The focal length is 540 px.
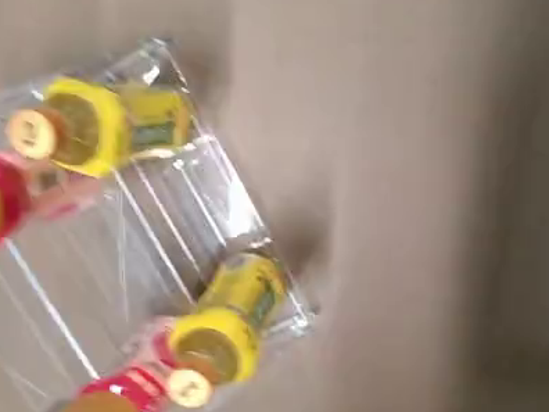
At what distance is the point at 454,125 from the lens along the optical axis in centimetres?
49.0

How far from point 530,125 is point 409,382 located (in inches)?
11.05

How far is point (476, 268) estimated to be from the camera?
0.512 m

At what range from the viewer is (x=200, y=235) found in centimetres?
55.5

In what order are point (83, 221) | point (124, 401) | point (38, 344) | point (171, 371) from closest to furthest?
point (124, 401) < point (171, 371) < point (83, 221) < point (38, 344)

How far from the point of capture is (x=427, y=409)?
1.813 ft

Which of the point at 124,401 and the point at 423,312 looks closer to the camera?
the point at 124,401

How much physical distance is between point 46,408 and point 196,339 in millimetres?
385

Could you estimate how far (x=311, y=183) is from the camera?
52.5 centimetres

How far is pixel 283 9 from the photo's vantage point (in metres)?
0.498

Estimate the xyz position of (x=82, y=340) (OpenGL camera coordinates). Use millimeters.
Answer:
(-219, -154, -610)

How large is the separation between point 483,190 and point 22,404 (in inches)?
23.02

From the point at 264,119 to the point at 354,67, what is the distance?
96mm

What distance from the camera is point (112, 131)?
38.3 cm

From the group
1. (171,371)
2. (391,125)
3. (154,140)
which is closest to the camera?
(171,371)

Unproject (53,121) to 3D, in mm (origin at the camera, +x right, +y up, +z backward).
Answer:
(-136, 52, -342)

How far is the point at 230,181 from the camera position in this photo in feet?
1.768

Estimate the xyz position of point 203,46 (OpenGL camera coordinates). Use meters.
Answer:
(-0.066, 0.147, -0.518)

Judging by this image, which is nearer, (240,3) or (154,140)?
(154,140)

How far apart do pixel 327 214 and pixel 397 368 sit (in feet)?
0.591

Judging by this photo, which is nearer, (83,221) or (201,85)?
(201,85)

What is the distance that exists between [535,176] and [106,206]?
1.387 ft

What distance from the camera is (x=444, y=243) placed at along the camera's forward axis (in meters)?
0.513
